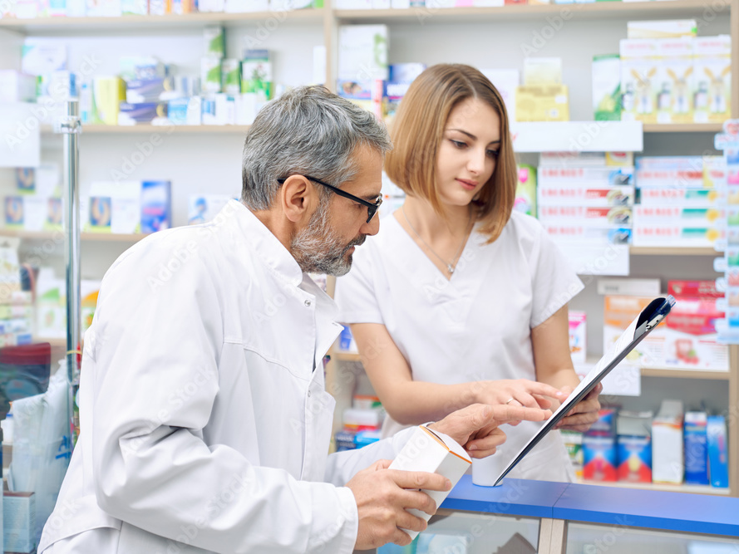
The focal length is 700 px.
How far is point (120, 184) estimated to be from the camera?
3324 millimetres

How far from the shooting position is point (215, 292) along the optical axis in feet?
3.36

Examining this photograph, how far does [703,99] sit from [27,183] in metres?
2.93

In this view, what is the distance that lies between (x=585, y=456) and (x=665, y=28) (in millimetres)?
1778

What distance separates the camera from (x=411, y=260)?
5.83 ft

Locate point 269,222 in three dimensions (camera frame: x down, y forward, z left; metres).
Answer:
(-0.09, 1.20, 0.17)

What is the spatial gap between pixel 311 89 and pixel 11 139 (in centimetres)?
79

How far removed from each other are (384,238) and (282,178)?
2.21ft

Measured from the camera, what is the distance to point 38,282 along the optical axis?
11.2ft

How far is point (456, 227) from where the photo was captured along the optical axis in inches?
71.1

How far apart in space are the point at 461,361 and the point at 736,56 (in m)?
1.91

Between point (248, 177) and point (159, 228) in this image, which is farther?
point (159, 228)

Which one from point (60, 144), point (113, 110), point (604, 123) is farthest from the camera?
point (113, 110)

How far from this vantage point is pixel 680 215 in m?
2.86

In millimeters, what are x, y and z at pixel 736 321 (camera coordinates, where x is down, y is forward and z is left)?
(176, 2800, -1471)

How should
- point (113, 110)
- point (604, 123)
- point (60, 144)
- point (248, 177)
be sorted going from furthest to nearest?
point (113, 110) → point (604, 123) → point (60, 144) → point (248, 177)

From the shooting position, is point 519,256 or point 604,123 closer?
point 519,256

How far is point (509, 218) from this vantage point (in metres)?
1.75

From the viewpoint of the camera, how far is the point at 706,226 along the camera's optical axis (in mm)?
2838

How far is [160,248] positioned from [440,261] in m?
0.92

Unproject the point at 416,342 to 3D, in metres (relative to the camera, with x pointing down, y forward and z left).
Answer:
(0.16, 1.73, -0.11)

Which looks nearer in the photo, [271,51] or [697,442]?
[697,442]

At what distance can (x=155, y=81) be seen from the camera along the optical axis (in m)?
3.32
